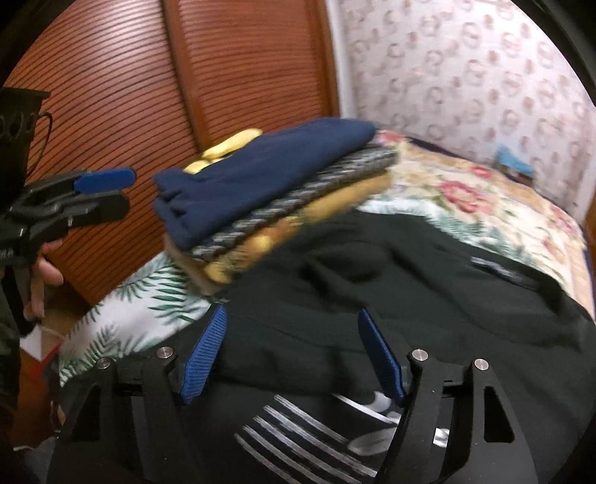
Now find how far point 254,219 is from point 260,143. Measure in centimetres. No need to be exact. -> 15cm
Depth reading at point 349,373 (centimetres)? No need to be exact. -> 14cm
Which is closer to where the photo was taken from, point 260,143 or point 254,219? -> Point 254,219
